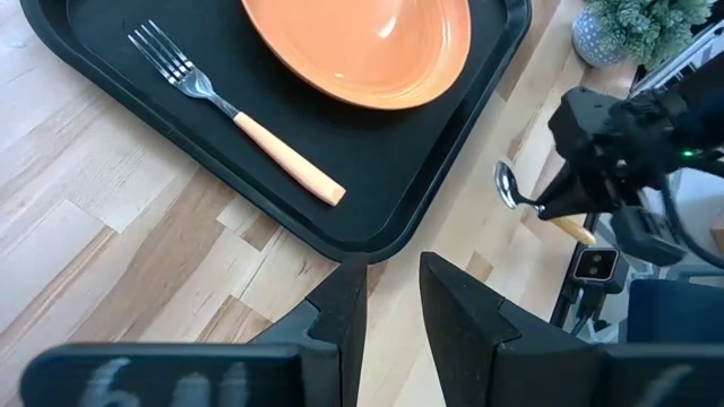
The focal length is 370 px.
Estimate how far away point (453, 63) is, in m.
0.39
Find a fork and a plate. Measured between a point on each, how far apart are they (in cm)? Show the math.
Fork: pixel (152, 41), depth ~ 29.1 cm
Plate: pixel (378, 50), depth ~ 37.9 cm
Gap in the image plane ~ 18.7 cm
Depth gap = 37.9 - 29.1 = 8.8 cm
Straight-line distance = sqrt(gap in the image plane**2 + depth gap**2) = sqrt(18.7**2 + 8.8**2) = 20.7 cm
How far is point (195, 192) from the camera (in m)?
0.29
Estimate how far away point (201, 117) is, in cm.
29.8
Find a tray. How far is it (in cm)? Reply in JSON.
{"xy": [386, 152], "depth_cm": 36.6}
